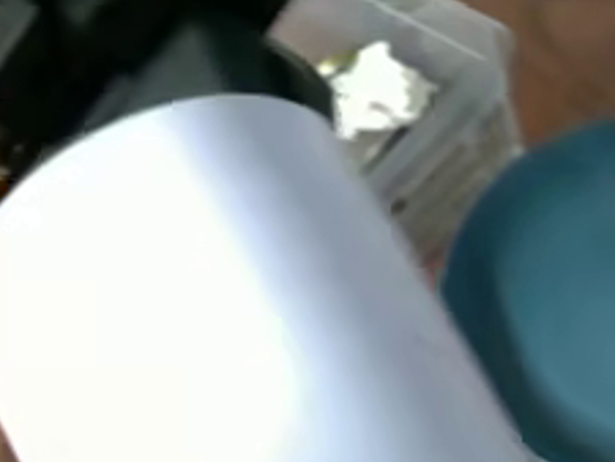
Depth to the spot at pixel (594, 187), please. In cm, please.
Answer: 48.8 centimeters
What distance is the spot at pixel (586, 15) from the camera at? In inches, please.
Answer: 23.2 inches
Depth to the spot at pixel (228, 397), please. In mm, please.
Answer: 112 millimeters
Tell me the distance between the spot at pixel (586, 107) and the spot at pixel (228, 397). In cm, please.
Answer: 48.1 centimeters
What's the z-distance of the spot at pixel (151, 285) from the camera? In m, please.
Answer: 0.119 meters
